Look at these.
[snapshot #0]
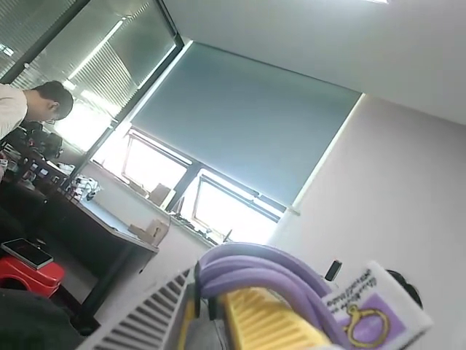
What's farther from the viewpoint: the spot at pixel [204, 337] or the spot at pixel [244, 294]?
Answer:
The spot at pixel [204, 337].
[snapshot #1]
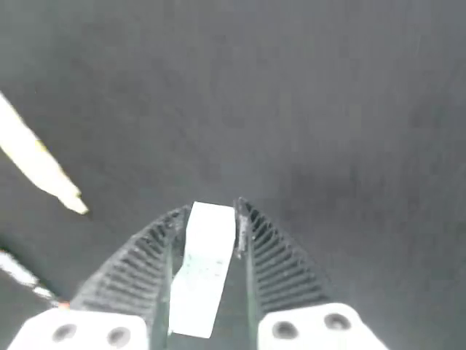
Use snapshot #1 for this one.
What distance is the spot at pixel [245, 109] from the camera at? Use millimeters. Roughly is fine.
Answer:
205 mm.
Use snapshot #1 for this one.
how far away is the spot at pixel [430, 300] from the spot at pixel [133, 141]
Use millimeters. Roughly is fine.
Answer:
219 mm.
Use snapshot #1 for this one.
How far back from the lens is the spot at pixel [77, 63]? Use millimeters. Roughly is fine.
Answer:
200 mm.
